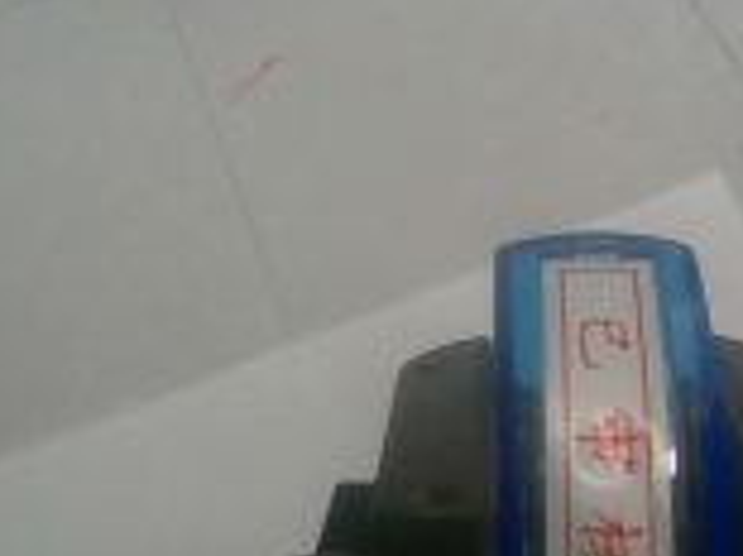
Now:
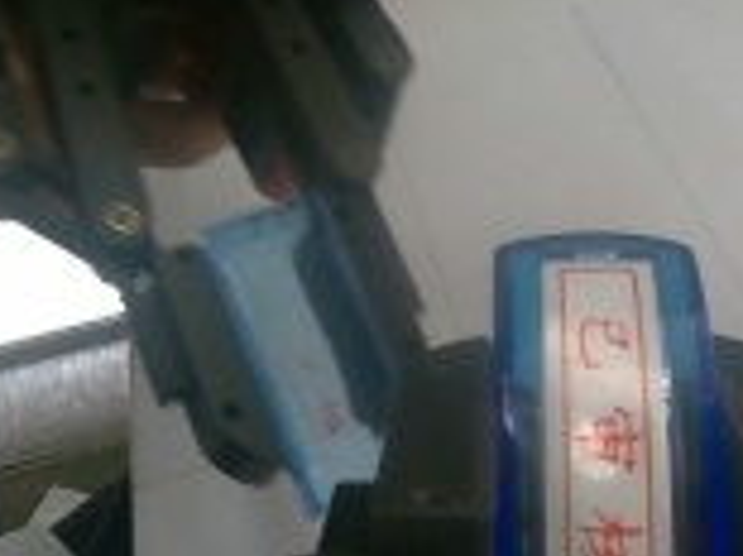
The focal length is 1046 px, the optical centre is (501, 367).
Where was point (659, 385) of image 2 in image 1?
moved
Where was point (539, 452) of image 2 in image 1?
moved
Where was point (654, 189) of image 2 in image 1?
out of view
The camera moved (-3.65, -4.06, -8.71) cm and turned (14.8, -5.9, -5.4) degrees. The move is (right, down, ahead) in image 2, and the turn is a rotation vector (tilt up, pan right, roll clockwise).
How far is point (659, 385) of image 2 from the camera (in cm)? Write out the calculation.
Match in image 1: it moved, so can't triangulate
Depth by eye: about 9.2 cm
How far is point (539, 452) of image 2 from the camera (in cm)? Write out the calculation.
Match in image 1: it moved, so can't triangulate
Depth by eye: about 9.0 cm
